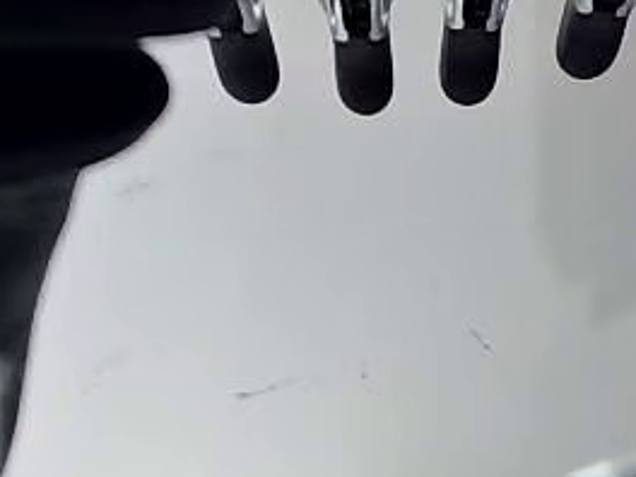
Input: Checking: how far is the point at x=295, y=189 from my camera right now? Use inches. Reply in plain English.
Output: Roughly 21.4 in from the viewpoint.
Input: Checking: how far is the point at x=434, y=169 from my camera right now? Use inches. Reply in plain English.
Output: Roughly 22.4 in from the viewpoint.
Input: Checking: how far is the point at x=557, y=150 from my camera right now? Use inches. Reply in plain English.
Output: Roughly 23.4 in from the viewpoint.
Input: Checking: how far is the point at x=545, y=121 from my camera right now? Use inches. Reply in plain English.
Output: Roughly 23.2 in from the viewpoint.
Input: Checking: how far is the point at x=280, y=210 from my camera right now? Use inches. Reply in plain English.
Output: Roughly 21.4 in from the viewpoint.
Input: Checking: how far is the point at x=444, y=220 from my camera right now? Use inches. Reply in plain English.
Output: Roughly 22.7 in from the viewpoint.
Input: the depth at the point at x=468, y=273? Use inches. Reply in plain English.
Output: About 23.2 in.
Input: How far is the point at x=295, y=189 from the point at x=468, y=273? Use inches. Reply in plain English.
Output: Looks like 6.3 in.
